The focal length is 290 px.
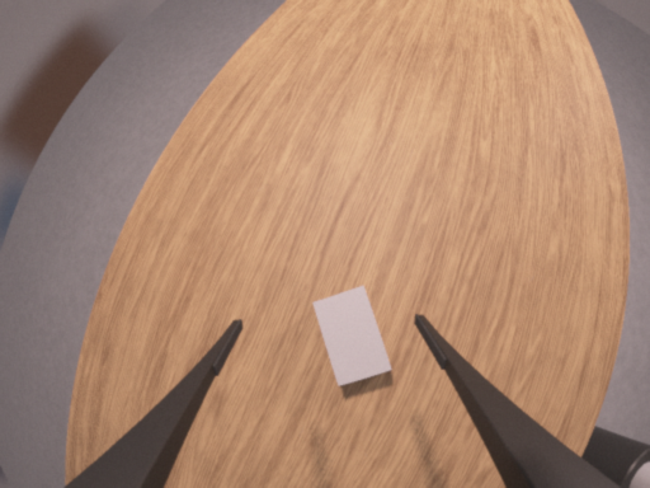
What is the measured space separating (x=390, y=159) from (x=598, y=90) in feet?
1.404

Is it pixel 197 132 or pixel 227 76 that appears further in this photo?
pixel 227 76

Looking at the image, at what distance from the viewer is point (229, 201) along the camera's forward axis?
0.327 metres

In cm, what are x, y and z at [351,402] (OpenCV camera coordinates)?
(2.4, 14.7, 23.7)

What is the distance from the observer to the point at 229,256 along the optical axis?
305 mm

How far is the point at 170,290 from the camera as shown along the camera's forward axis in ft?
1.010

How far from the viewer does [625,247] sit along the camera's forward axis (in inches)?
8.35

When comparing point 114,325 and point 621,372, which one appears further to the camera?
point 621,372

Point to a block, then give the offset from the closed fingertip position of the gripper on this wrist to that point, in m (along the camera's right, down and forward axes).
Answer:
[352,336], offset (0.021, 0.040, 0.100)

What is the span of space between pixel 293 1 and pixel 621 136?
2063 millimetres

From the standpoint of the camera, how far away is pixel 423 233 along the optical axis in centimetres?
27.1

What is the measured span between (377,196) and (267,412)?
0.249 metres

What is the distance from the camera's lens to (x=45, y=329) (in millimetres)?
1442

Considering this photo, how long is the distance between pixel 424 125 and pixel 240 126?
24.3 centimetres

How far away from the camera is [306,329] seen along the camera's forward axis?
0.872ft

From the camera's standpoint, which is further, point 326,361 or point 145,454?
point 326,361

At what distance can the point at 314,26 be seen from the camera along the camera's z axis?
1.357 feet

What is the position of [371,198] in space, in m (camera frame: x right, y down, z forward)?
(0.048, -0.047, 0.293)
